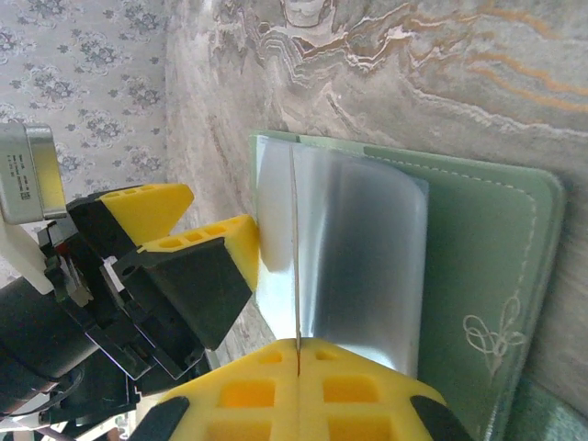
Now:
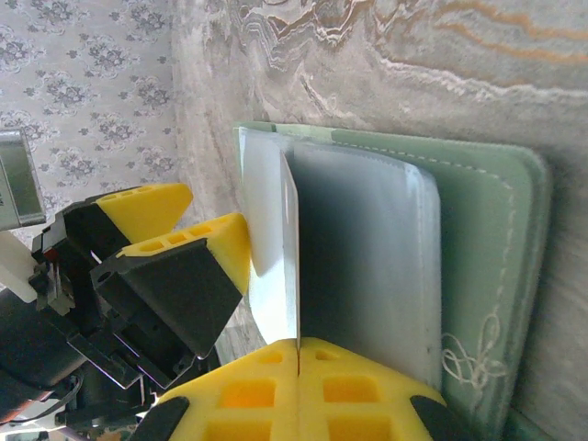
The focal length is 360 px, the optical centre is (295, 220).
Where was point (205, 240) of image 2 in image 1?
[223, 239]
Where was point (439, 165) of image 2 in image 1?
[471, 181]
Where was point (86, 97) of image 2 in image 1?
[75, 93]
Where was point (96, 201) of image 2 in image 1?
[100, 198]
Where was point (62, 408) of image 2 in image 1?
[50, 406]
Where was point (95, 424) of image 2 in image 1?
[78, 424]
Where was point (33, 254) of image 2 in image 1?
[41, 248]
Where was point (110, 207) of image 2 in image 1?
[114, 204]
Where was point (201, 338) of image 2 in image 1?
[213, 332]
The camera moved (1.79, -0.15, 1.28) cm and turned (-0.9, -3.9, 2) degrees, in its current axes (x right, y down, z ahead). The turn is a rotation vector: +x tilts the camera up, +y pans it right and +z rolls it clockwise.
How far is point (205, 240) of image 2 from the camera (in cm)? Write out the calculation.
Same point in image 1: (223, 239)
Lens distortion: small
Without the rotation = (223, 239) rotated by (0.9, 3.9, -2) degrees = (249, 235)
Shift in x = 249 - 205 = 44 px
Pixels from centre = 249 - 295 = -46 px
Depth = (focal length * move right - pixels from centre * move ahead) / shift = (360 * 1.79 - (-46) * 1.28) / 44 = (644.4 - (-58.88)) / 44 = 703.28 / 44 = 16.0 cm
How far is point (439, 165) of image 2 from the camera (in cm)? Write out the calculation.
Same point in image 1: (471, 181)
Lens distortion: small
Without the rotation = (471, 181) rotated by (0.9, 3.9, -2) degrees = (501, 167)
Shift in x = 501 - 439 = 62 px
Pixels from centre = 501 - 295 = 206 px
Depth = (focal length * move right - pixels from centre * move ahead) / shift = (360 * 1.79 - 206 * 1.28) / 62 = (644.4 - 263.68) / 62 = 380.72 / 62 = 6.1 cm
